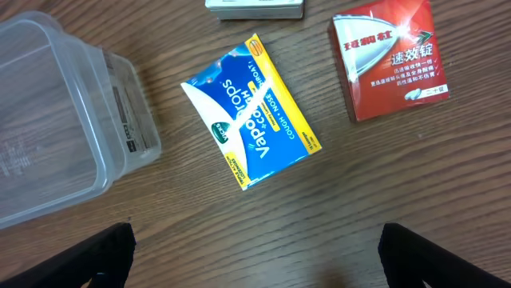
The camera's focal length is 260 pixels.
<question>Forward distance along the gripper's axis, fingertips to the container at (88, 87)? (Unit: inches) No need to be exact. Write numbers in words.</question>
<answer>Four inches.</answer>
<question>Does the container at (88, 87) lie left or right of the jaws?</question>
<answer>Left.</answer>
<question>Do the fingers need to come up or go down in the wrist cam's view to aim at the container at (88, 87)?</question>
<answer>Up.</answer>
